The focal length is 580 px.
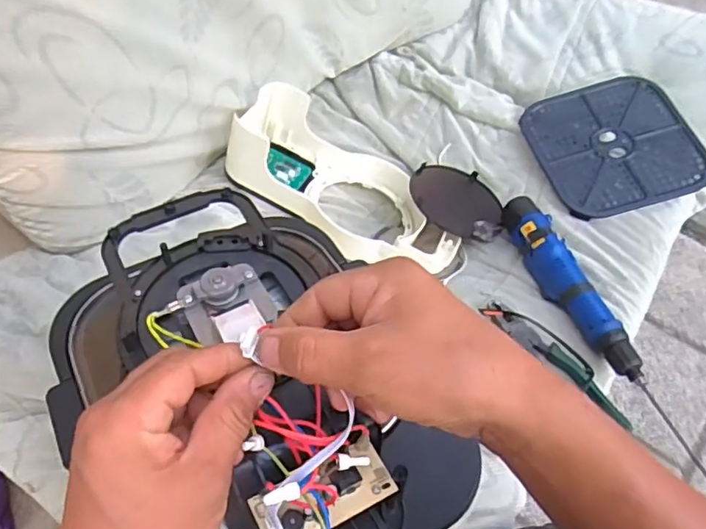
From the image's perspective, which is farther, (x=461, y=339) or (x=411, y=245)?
(x=411, y=245)

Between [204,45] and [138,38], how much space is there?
10.0cm

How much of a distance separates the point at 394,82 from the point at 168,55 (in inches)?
15.31

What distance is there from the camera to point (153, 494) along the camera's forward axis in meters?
0.26

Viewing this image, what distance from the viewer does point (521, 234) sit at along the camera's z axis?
0.78 meters

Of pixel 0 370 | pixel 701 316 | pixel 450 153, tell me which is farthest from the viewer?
pixel 701 316

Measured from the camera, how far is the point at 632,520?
0.28 meters

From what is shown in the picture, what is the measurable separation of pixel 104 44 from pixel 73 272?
10.36 inches

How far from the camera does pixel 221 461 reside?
28.6cm

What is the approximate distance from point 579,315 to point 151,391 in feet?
1.89

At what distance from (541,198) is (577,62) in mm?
257

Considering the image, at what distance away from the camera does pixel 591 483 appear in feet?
0.93

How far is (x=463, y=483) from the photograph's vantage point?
421 mm

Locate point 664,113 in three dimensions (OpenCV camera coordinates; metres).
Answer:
(0.444, -0.216, 0.880)

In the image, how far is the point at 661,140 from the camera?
86.0cm

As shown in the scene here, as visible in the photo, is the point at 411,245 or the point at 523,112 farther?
the point at 523,112

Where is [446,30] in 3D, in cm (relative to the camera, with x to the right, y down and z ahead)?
(15.5, -39.4, 100.8)

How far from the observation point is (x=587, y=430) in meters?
0.28

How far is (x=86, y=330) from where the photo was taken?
1.620 feet

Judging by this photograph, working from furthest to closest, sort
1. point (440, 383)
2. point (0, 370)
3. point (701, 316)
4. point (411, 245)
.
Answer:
point (701, 316)
point (411, 245)
point (0, 370)
point (440, 383)

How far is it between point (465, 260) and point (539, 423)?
530 mm

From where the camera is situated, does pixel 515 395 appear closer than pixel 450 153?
Yes

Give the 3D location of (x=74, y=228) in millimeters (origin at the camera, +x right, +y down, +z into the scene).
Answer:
(-329, -42, 662)
